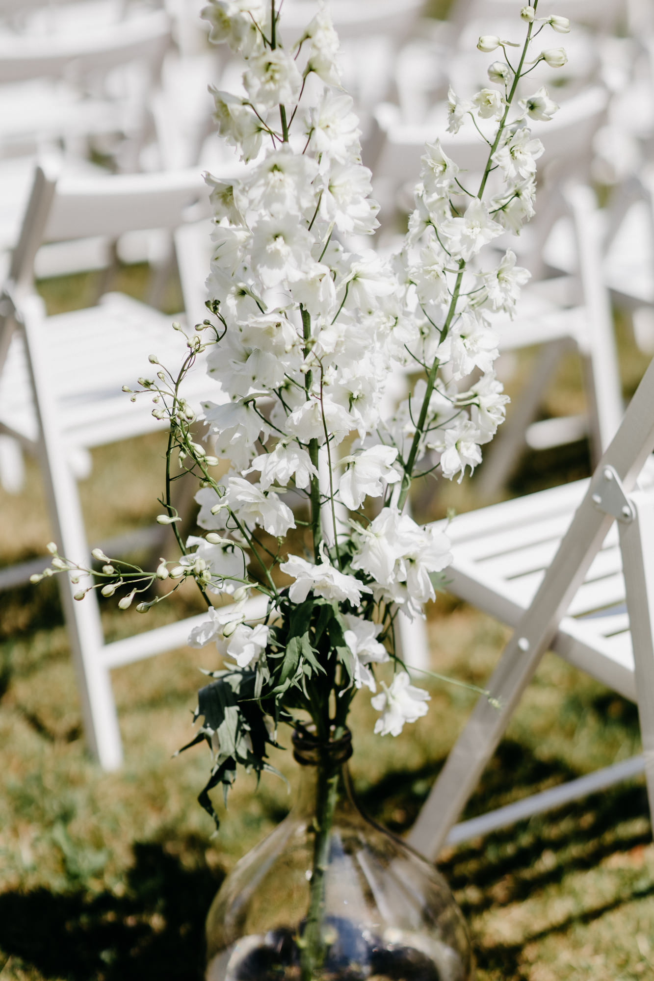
Give the depth of the folding chair leg at [72, 550] relative to the camera. I need it in cm.
Answer:
181
How much distance lies between the white delphinium flower at [401, 558] and the vase neck at [322, 773], point to point? I need it in cm.
Answer:
23
Tell me which of the surface at [42, 214] and the white delphinium flower at [401, 558] is more distant from the lens.
Answer:
surface at [42, 214]
how far away is the folding chair leg at [72, 550] from the green stem at [457, 286]
I need it in cm.
Answer:
79
Guess how far the green stem at [457, 286] is from the lens. I need it in cm.
Answer:
115
